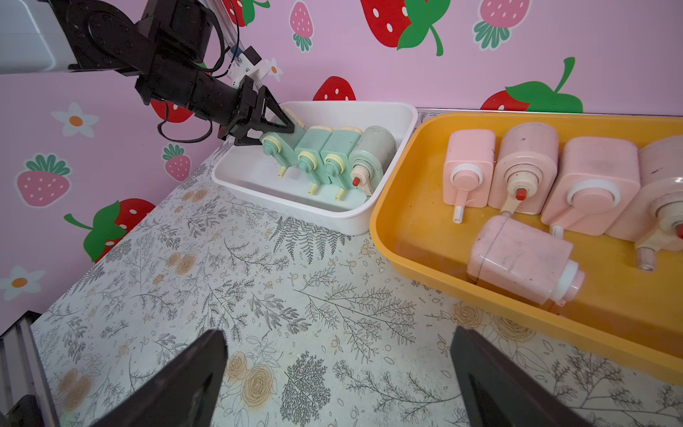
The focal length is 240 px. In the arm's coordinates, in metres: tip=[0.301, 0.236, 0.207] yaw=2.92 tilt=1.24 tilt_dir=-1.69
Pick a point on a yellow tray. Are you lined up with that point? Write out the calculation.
Yellow tray: at (416, 223)
Where the gripper would land if lowered vertically: (395, 410)
Error right in the image ≈ 0.062 m
Error up in the image ≈ 0.197 m
Image right, in the arm's axes = (cos(yaw), sin(yaw)) = (cos(2.92), sin(2.92)) = (-0.976, 0.220)
Image up, in the arm's axes = (-sin(yaw), cos(yaw)) = (-0.220, -0.976)
Move = error right × image right + error up × image up = 0.062 × (-0.976, 0.220) + 0.197 × (-0.220, -0.976) = (-0.104, -0.179) m
New position = tip + move = (0.301, 0.236) + (-0.104, -0.179) = (0.197, 0.057) m
Distance to move = √((-0.104)² + (-0.179)²) = 0.207 m
Lined up (within 0.02 m)? 0.207 ≥ 0.02, so no
